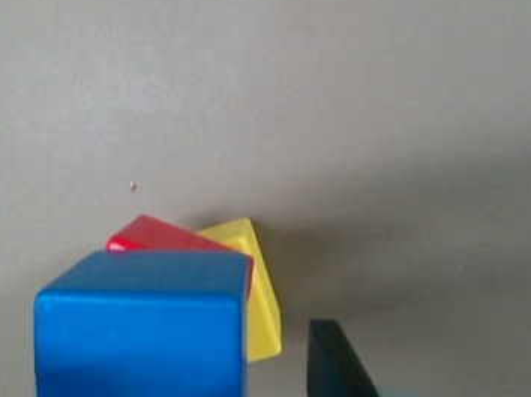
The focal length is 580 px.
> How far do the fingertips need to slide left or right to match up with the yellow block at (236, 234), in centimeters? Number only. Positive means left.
-3.5
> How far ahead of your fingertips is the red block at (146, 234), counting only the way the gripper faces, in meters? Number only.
0.048
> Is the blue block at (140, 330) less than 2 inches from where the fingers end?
Yes.
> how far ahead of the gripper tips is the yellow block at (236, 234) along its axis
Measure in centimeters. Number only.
9.0
